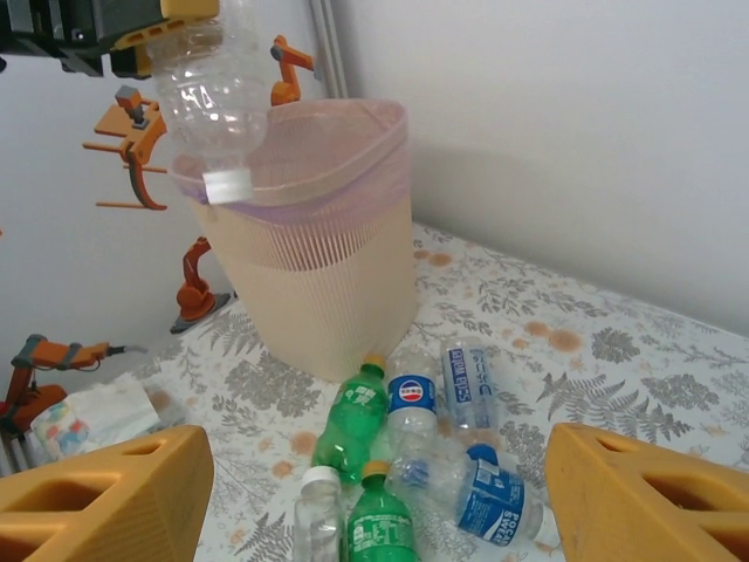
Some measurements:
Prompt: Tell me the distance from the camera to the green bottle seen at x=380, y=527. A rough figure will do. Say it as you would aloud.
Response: forty centimetres

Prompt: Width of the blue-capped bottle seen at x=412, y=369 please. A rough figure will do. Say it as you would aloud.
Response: five centimetres

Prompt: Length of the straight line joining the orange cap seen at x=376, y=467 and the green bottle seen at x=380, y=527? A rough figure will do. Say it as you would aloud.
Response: seven centimetres

